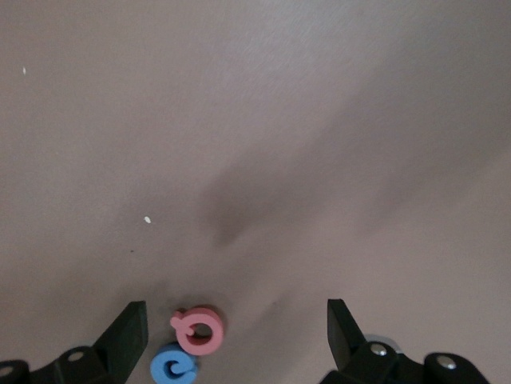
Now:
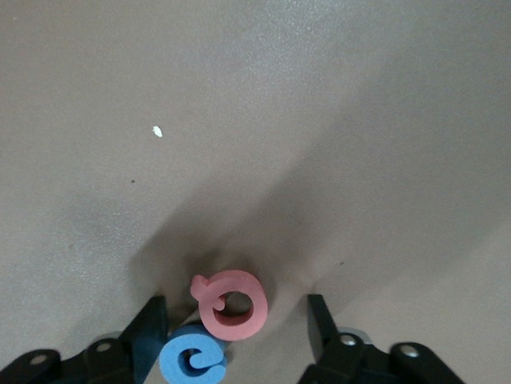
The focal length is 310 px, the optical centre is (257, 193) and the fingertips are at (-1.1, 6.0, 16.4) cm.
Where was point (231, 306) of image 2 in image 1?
[198, 332]
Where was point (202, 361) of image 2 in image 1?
[179, 368]
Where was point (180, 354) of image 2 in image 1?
[165, 364]
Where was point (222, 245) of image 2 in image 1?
[192, 290]
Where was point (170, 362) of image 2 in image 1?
[158, 370]
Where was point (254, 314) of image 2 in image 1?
[213, 338]
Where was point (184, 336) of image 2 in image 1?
[166, 352]
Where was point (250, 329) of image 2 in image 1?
[211, 347]
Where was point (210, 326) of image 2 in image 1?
[184, 346]
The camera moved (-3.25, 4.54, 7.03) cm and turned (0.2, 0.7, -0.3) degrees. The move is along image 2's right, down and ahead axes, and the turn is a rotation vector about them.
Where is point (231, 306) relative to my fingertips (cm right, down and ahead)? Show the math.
Match in image 1: (198, 332)
Lens distortion: small
With the camera's turn undone = (198, 332) rotated by (-0.2, -0.7, 0.3) degrees = (193, 333)
Disparity in x = 193 − 231 = -38 px
Pixels from centre = 193 − 257 = -64 px
Depth = (focal length × move right − pixels from centre × move ahead) / disparity = (310 × (-3.25) − (-64) × 7.03) / (-38) = (-1007.5 − (-449.92)) / (-38) = -557.58 / (-38) = 14.7 cm
Right of the camera = (x − centre x) × depth / focal length = (231 − 257) × 14.7 / 310 = -1.2 cm
Down from the camera = (y − centre y) × depth / focal length = (306 − 193) × 14.7 / 310 = 5.4 cm
From the fingertips = (right, down, depth) − fingertips = (-1.2, 5.4, 14.7) − (-1.1, 6.0, 16.4) = (-0.1, -0.6, -1.7) cm
Between the fingers? yes
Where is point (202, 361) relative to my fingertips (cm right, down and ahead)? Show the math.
Match in image 1: (179, 368)
Lens distortion: small
With the camera's turn undone = (179, 368) rotated by (-0.2, -0.7, 0.3) degrees = (174, 370)
Disparity in x = 174 − 202 = -28 px
Pixels from centre = 174 − 257 = -83 px
Depth = (focal length × move right − pixels from centre × move ahead) / disparity = (310 × (-3.25) − (-83) × 7.03) / (-28) = (-1007.5 − (-583.49)) / (-28) = -424.01 / (-28) = 15.1 cm
Right of the camera = (x − centre x) × depth / focal length = (202 − 257) × 15.1 / 310 = -2.7 cm
Down from the camera = (y − centre y) × depth / focal length = (361 − 193) × 15.1 / 310 = 8.2 cm
From the fingertips = (right, down, depth) − fingertips = (-2.7, 8.2, 15.1) − (-1.1, 6.0, 16.4) = (-1.6, 2.2, -1.3) cm
Between the fingers? no
